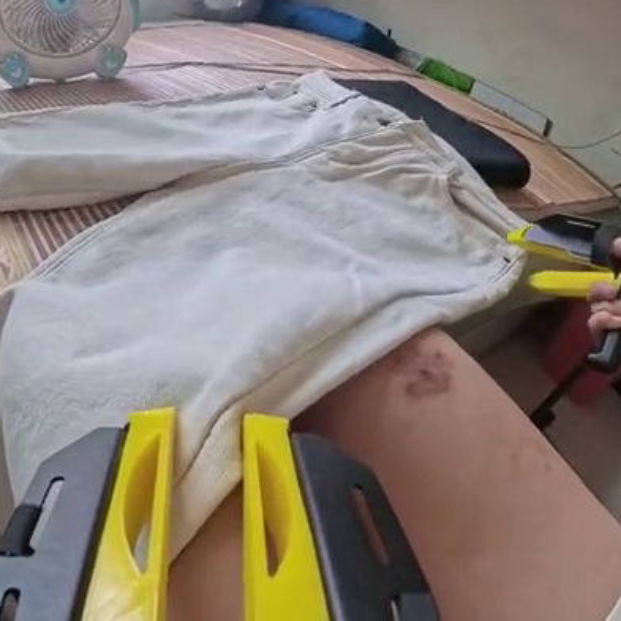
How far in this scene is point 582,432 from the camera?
1390 mm

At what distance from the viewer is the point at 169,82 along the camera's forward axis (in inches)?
33.23

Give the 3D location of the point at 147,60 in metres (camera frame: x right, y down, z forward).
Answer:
(-0.352, -0.634, 0.990)

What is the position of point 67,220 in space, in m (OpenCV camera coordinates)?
(-0.223, -0.097, 0.387)

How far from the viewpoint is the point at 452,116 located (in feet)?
2.95

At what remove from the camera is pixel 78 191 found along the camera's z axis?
1.344 ft

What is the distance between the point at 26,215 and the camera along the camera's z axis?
0.39 metres

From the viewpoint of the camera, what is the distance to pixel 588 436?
54.54 inches

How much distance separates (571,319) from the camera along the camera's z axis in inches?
51.69

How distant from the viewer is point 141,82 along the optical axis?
2.696 ft

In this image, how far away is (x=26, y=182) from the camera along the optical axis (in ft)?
1.29
